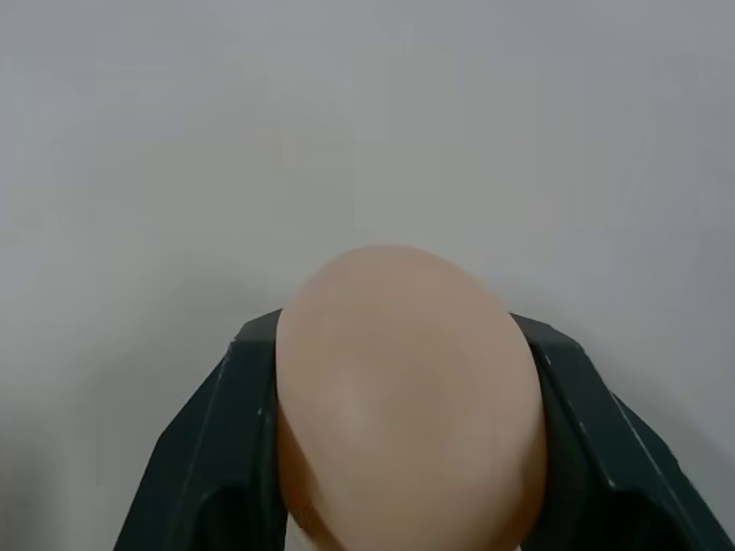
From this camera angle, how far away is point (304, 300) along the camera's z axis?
7.4 cm

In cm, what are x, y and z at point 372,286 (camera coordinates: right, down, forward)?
(0.1, 0.2, 7.1)

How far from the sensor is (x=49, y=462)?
0.343 ft

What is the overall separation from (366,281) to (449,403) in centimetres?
2.0

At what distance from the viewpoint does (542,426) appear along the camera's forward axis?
0.07m

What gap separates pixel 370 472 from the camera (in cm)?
6.1

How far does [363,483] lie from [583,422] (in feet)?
0.09

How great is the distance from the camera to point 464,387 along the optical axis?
64 mm

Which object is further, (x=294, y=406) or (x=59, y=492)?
(x=59, y=492)

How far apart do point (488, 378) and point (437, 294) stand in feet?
0.04

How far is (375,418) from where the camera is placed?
0.06 meters

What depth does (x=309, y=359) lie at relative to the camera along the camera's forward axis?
0.218 feet

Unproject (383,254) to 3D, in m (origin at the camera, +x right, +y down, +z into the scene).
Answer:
(0.002, -0.003, 0.078)

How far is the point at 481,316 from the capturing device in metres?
0.07

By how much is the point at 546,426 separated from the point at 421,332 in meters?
0.02

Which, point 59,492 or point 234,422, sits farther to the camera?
point 59,492

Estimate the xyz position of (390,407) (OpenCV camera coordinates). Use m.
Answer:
(0.003, 0.016, 0.062)

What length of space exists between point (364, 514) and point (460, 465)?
0.041 feet

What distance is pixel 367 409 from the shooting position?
6.3 centimetres

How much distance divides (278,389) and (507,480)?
0.03 meters
